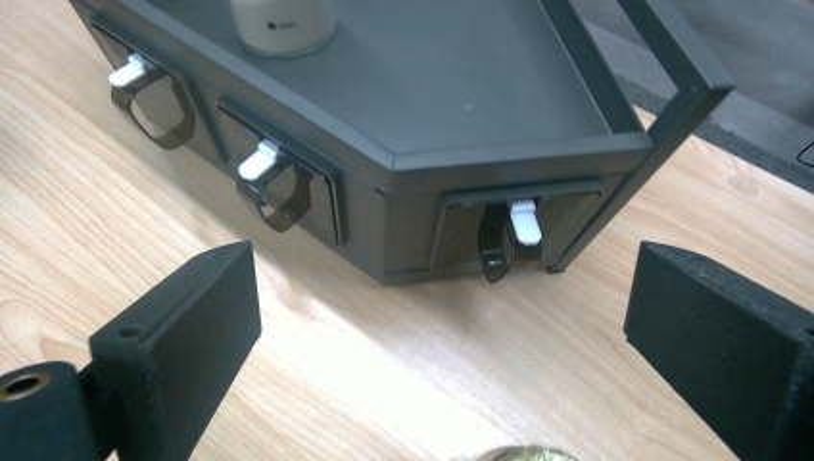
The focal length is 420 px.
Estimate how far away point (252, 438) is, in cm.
22.8
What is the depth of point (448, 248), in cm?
23.0
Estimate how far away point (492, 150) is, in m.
0.17
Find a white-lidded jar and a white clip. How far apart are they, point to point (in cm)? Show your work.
White-lidded jar: at (287, 27), depth ≈ 20.2 cm
White clip: at (262, 160), depth ≈ 20.3 cm
Difference across the image ≈ 6.6 cm
Depth difference = 20.3 - 20.2 = 0.1 cm
Distance = √(difference across the image² + depth difference²) = √(6.6² + 0.1²) = 6.6 cm
